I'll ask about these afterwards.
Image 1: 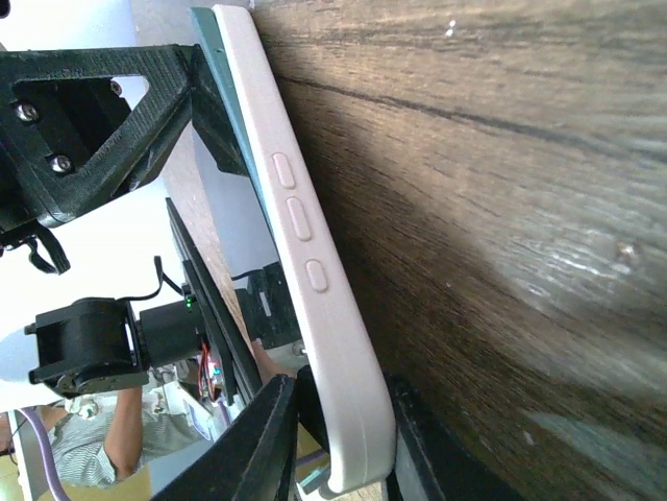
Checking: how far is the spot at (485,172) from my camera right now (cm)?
It's roughly 6.2 cm from the lens.

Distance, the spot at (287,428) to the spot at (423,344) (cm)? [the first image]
My estimate is 3.3 cm.

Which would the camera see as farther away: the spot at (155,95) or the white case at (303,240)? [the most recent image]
the spot at (155,95)

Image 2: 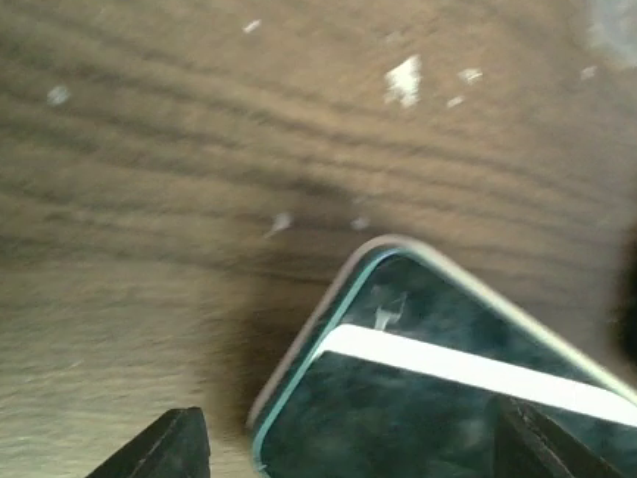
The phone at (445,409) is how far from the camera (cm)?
The depth is 15.6 cm.

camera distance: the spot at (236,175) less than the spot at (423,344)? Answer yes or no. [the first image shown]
No.

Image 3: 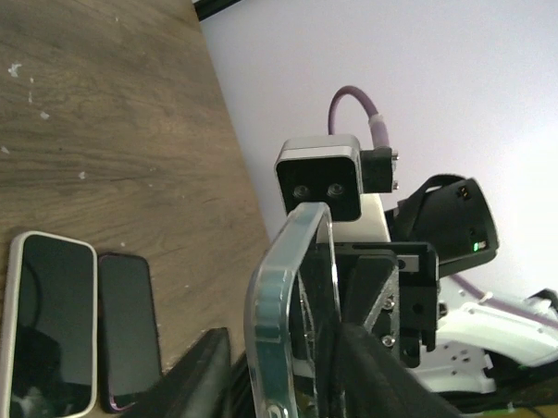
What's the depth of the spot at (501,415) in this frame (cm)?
About 76.1 cm from the camera.

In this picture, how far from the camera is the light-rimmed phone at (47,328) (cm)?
Its depth is about 29.1 cm.

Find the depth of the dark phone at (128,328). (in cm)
It's 36.6 cm away.

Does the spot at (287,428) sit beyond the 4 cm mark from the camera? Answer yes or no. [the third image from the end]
Yes.

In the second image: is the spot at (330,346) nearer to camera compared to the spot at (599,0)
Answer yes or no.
Yes.

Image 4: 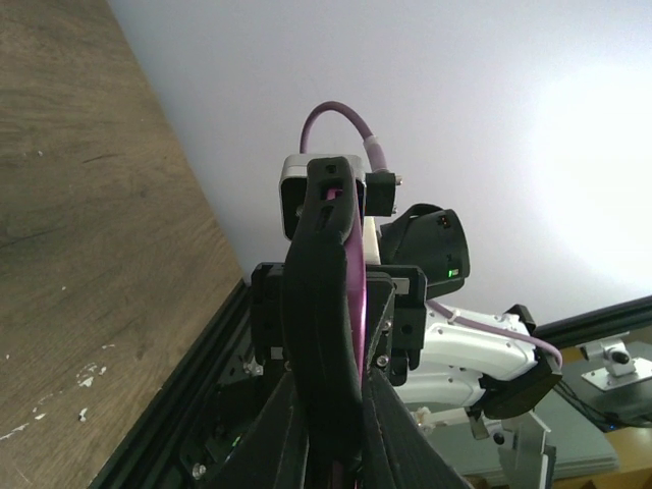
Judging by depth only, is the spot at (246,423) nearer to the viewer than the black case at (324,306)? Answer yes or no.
No.

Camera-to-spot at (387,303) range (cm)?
Roughly 20.4 cm from the viewpoint.

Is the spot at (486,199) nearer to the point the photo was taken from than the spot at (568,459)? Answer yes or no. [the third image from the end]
No.

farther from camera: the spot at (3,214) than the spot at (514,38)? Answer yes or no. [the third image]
No.

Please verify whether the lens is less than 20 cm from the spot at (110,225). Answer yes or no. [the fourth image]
No.

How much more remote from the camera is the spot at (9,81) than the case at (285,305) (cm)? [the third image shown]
by 25.4 cm

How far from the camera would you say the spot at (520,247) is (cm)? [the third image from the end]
The depth is 26.1 cm.

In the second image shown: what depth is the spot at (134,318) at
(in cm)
Around 14.3 cm.

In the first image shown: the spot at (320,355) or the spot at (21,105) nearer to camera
The spot at (320,355) is the nearer one.

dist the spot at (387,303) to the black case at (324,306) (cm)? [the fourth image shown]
Looks like 14.2 cm.

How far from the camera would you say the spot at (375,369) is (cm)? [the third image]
Close to 6.7 cm.

